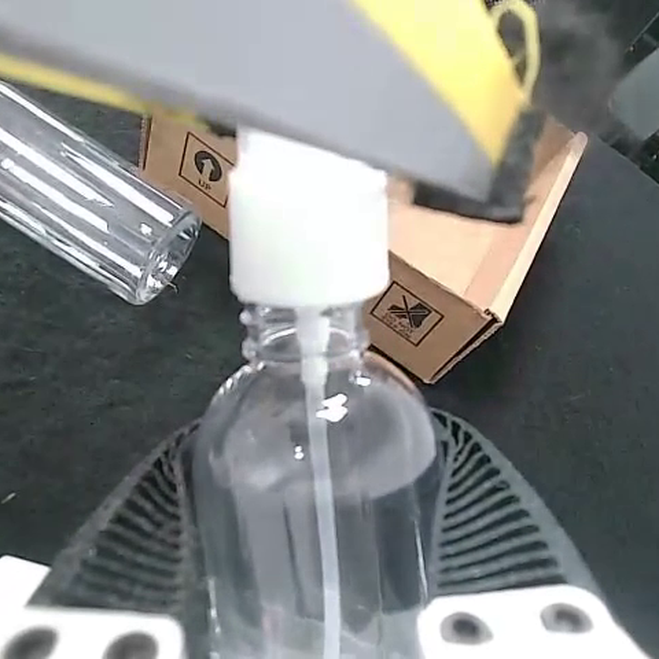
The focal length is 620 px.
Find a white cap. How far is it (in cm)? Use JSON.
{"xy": [308, 206], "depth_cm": 8.5}
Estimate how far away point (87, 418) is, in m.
0.20
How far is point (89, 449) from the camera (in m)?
0.20
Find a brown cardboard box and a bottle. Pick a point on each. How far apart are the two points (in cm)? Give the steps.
Brown cardboard box: pixel (460, 268), depth ~ 30.1 cm
Bottle: pixel (33, 170), depth ~ 20.9 cm
Gap across the image ~ 16.2 cm
Depth gap = 30.1 - 20.9 = 9.2 cm
Total distance = sqrt(gap across the image**2 + depth gap**2) = sqrt(16.2**2 + 9.2**2) = 18.6 cm
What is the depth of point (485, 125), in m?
0.06
